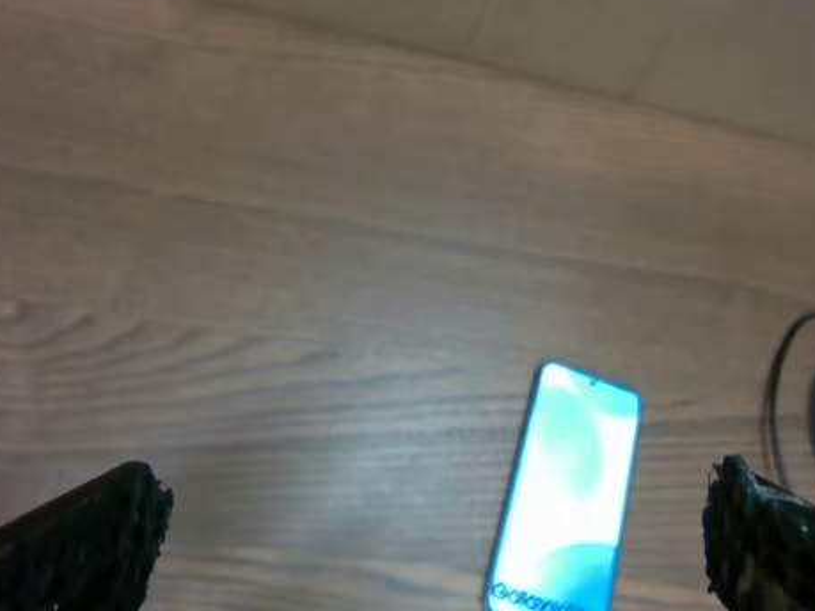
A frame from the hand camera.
How much space is there between your fingertips and the phone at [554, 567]? (Unit: cm) around 29.7 centimetres
